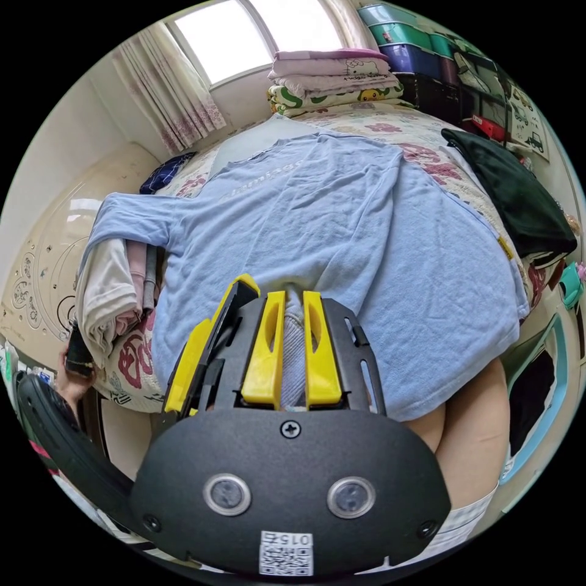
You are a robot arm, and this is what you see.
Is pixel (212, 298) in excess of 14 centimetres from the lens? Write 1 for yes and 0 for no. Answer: 1
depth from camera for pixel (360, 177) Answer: It's 27.0 centimetres away.
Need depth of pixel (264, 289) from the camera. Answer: Roughly 21.8 centimetres from the viewpoint.
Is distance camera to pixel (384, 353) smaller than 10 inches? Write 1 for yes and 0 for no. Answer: 1
